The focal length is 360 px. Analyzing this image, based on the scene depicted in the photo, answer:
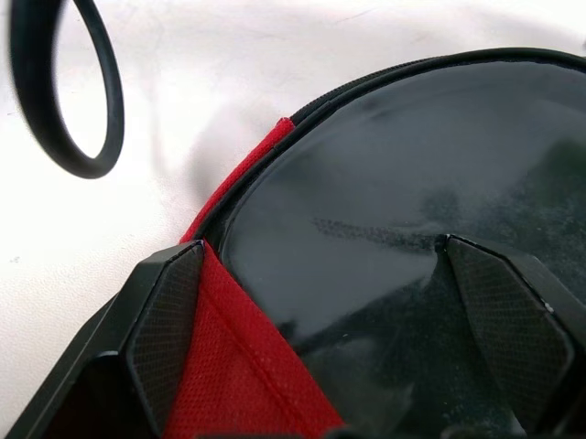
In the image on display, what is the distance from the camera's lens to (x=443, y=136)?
116 millimetres

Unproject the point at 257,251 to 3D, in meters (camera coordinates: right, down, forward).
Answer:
(-0.010, 0.009, 0.101)

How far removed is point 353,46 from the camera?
0.565 ft

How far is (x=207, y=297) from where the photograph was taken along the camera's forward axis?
9.0cm

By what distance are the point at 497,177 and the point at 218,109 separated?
0.354 ft

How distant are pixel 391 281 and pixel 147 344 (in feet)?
0.208

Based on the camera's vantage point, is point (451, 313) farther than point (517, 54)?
No

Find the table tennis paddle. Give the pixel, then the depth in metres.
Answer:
[403, 219], 0.106 metres

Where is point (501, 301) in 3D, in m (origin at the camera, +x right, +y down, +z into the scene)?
(0.044, 0.017, 0.076)

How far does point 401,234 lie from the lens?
104 mm

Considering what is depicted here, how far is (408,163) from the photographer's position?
0.113m

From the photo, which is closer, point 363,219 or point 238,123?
point 363,219

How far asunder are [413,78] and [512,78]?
3.5 cm

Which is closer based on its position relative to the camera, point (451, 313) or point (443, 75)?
point (451, 313)

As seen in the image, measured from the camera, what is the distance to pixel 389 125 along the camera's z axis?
0.116 meters

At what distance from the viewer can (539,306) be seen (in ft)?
0.212

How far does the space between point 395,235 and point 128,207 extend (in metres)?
0.089

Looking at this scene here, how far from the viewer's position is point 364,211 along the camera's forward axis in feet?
0.349
